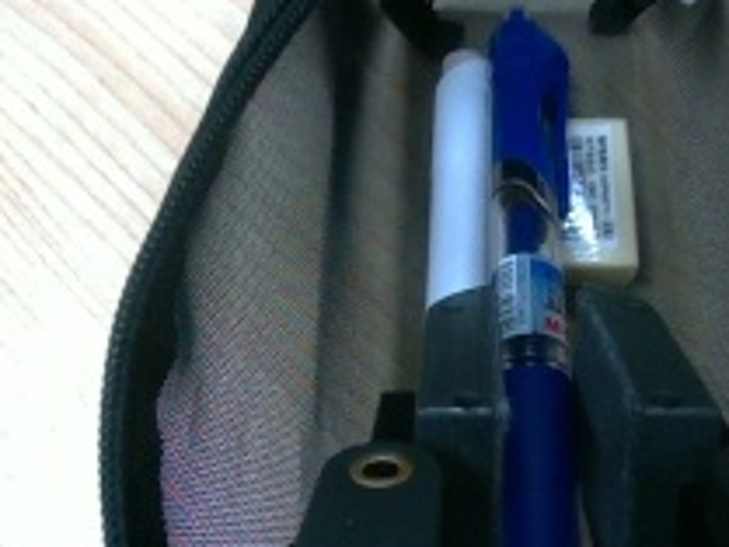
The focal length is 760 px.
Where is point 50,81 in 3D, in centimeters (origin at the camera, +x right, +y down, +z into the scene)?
(-7.3, -4.5, 19.2)

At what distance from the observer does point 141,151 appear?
181 millimetres

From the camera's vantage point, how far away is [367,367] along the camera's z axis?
153mm

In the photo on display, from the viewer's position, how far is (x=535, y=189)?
0.416ft

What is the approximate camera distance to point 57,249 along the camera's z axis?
0.175 meters

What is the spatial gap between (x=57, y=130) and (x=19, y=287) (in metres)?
0.038

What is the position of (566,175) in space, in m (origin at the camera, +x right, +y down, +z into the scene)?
(0.038, -0.018, 0.140)

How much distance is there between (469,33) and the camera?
17.7 cm

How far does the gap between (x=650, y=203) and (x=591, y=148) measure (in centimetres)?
2.2

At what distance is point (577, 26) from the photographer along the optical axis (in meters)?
0.173

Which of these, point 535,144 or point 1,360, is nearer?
point 535,144

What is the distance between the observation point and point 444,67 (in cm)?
16.5

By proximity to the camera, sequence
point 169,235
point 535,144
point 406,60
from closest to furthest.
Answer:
point 169,235 → point 535,144 → point 406,60

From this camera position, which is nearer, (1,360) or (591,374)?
(591,374)

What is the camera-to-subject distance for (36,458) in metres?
0.158

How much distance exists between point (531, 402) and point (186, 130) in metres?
0.116
